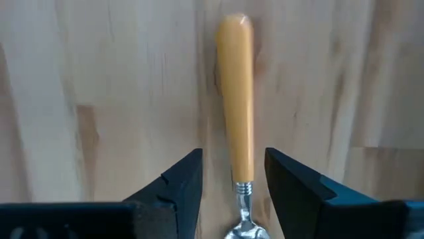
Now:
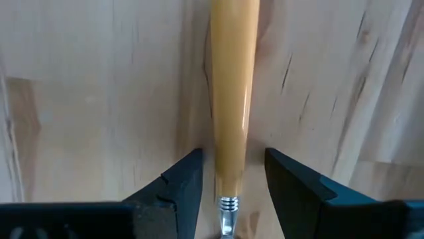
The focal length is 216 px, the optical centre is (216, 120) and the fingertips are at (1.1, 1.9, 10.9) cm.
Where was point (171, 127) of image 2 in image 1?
[194, 133]
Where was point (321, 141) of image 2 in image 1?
[315, 133]
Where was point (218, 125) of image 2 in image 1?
[229, 132]
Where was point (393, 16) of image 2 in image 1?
[356, 30]
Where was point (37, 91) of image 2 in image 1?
[97, 113]
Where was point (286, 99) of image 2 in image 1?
[282, 102]
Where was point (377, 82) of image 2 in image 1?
[354, 80]
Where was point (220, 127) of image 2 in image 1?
[231, 134]
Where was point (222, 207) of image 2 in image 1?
[239, 192]
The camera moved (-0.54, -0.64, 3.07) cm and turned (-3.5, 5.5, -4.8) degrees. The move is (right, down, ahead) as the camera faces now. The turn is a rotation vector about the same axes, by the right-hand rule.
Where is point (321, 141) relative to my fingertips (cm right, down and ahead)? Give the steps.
Same point in image 1: (315, 133)
Lens distortion: small
With the camera's turn undone = (315, 133) rotated by (3.5, -5.5, 4.8) degrees = (290, 127)
Parallax in x = 290 - 321 = -31 px
Pixels from centre = 290 - 216 = 74 px
Depth = (focal length · move right - pixels from centre · move ahead) / parallax = (216 · (-0.54) - 74 · 3.07) / (-31) = (-116.64 - 227.18) / (-31) = -343.82 / (-31) = 11.1 cm
Right of the camera = (x - centre x) · depth / focal length = (321 - 216) · 11.1 / 216 = 5.4 cm
Down from the camera = (y - centre y) · depth / focal length = (141 - 120) · 11.1 / 216 = 1.1 cm
From the fingertips = (right, down, depth) - fingertips = (5.4, 1.1, 11.1) - (1.1, 1.9, 10.9) = (4.3, -0.8, 0.2) cm
Would closing now pinch that exact spot? maybe
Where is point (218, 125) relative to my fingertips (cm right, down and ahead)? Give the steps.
Same point in image 1: (229, 132)
Lens distortion: small
With the camera's turn undone = (229, 132) rotated by (3.5, -5.5, 4.8) degrees = (208, 119)
Parallax in x = 208 - 218 = -10 px
Pixels from centre = 208 - 216 = -8 px
Depth = (focal length · move right - pixels from centre · move ahead) / parallax = (216 · (-0.54) - (-8) · 3.07) / (-10) = (-116.64 - (-24.56)) / (-10) = -92.08 / (-10) = 9.2 cm
Right of the camera = (x - centre x) · depth / focal length = (218 - 216) · 9.2 / 216 = 0.1 cm
Down from the camera = (y - centre y) · depth / focal length = (125 - 120) · 9.2 / 216 = 0.2 cm
From the fingertips = (right, down, depth) - fingertips = (0.1, 0.2, 9.2) - (1.1, 1.9, 10.9) = (-1.0, -1.7, -1.7) cm
Would closing now pinch that exact spot? no
